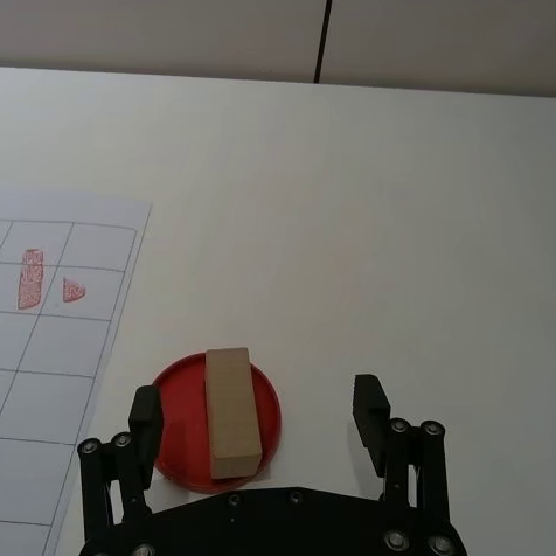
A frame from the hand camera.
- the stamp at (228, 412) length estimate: 5.4 cm.
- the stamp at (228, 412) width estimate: 2.0 cm.
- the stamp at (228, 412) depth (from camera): 18.8 cm.
